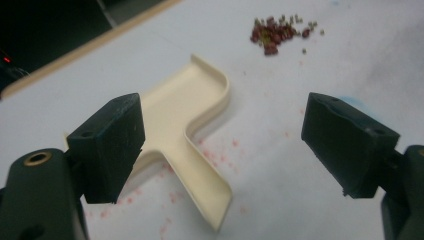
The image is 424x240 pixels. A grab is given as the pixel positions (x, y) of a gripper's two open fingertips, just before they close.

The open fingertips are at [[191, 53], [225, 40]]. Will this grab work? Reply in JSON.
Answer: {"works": false, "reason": "misses"}

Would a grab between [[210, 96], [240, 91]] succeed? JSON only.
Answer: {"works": true}

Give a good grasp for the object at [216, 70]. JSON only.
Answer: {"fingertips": [[201, 86], [242, 73]]}

